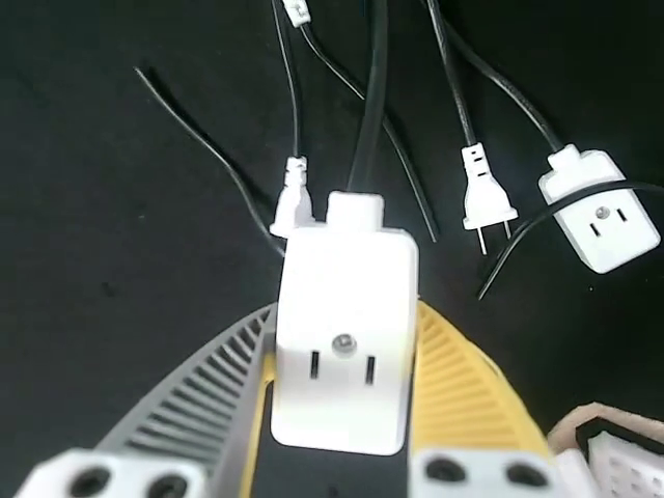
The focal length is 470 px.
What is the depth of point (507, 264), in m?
0.23
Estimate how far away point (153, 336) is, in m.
0.28
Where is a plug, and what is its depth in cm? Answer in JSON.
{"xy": [607, 227], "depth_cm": 20.8}
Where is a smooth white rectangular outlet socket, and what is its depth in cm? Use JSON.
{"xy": [347, 313], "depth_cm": 11.6}
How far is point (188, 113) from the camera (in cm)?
24.4
